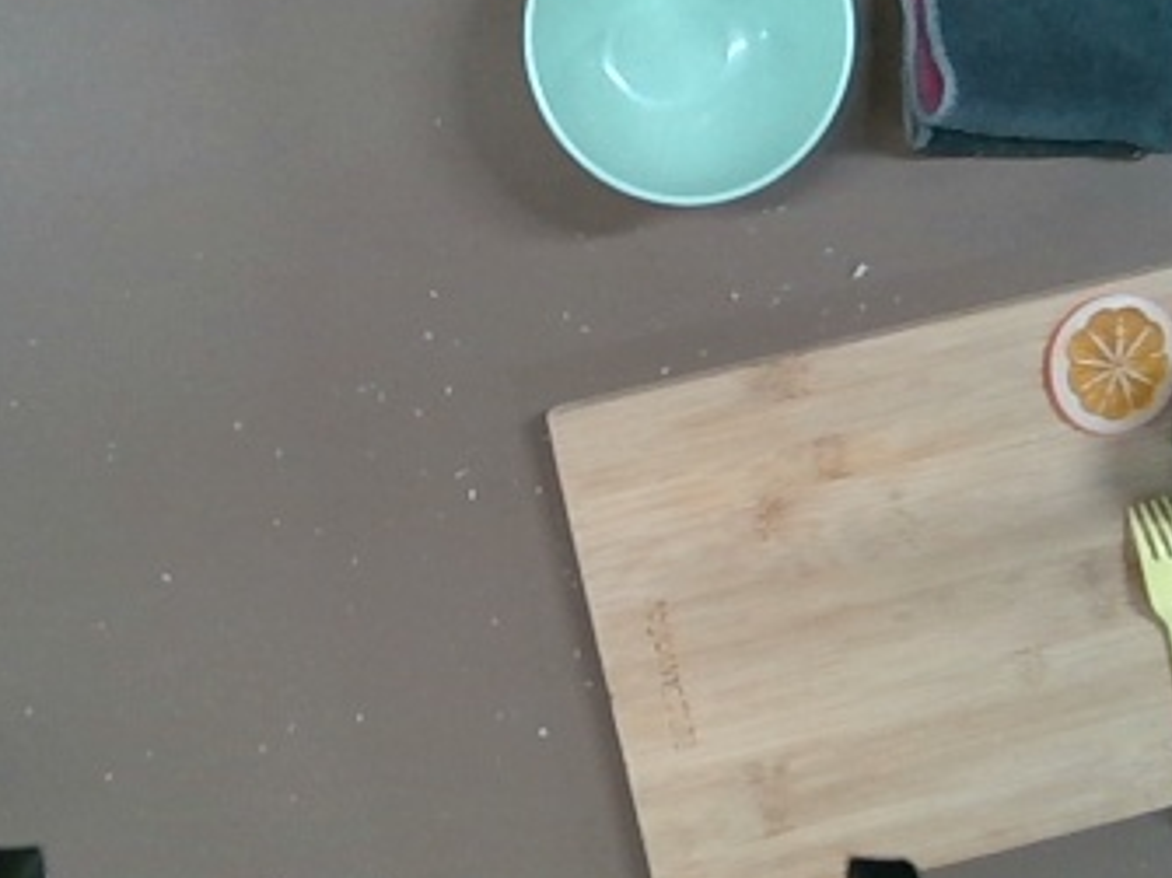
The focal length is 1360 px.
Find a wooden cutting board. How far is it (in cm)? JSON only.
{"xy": [876, 634], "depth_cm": 57.3}
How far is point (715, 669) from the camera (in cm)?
57.1
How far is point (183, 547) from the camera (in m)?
0.56
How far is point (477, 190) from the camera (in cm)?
54.4
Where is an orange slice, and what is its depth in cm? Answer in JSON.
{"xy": [1117, 348], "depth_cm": 55.4}
